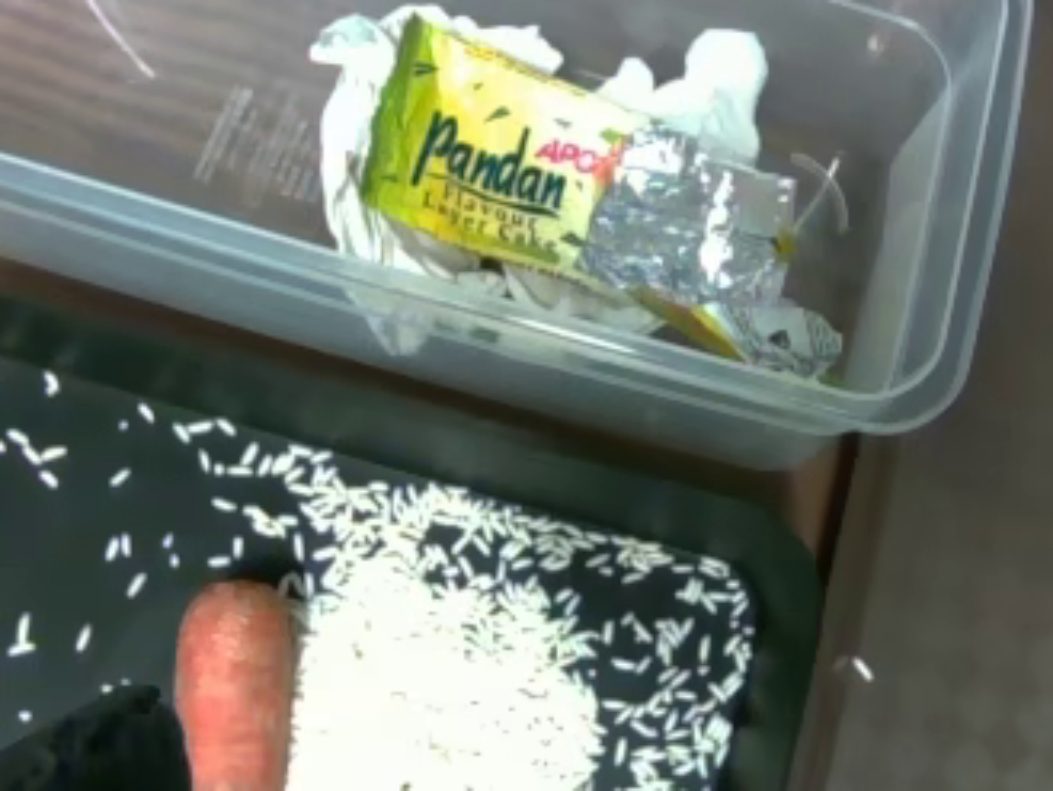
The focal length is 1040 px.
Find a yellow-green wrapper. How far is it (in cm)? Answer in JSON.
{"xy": [494, 139], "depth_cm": 28.0}
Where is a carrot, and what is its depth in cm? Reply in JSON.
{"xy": [238, 622], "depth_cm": 25.5}
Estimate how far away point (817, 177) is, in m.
0.331
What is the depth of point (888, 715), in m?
0.287
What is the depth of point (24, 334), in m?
0.285
